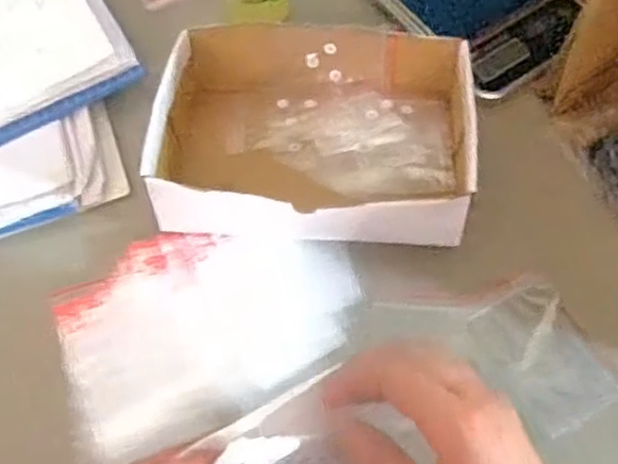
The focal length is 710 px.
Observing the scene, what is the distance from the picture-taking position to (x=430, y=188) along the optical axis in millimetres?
555

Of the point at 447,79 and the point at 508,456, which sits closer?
the point at 508,456

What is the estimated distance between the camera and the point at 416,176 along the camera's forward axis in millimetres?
562

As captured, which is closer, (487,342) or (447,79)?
(487,342)

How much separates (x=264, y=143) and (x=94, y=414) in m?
0.244

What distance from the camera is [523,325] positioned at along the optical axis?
52.1 cm

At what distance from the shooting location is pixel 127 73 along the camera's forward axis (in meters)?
0.609

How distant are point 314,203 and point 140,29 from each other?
24.8 centimetres

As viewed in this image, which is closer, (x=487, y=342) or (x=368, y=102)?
(x=487, y=342)

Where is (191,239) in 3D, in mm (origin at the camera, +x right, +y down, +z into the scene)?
(-90, 6, 546)

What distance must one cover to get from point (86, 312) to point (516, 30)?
43.1cm

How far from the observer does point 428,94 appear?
0.596 meters

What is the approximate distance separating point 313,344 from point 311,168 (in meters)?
0.142

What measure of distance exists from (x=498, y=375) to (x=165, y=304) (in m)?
0.245

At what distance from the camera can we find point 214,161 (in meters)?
0.573

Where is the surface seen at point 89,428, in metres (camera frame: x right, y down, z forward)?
(-0.150, 0.134, 0.497)

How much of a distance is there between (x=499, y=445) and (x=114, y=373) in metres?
0.285

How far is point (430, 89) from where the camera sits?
59.5cm

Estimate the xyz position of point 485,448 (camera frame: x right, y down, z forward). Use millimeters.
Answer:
(82, 100, 333)

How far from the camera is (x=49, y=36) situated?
0.611m

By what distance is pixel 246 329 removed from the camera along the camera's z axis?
0.520 meters

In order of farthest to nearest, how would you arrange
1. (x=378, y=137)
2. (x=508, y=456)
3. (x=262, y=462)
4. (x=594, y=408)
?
(x=378, y=137) → (x=594, y=408) → (x=262, y=462) → (x=508, y=456)

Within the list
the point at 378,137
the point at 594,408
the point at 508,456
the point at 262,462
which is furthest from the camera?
the point at 378,137
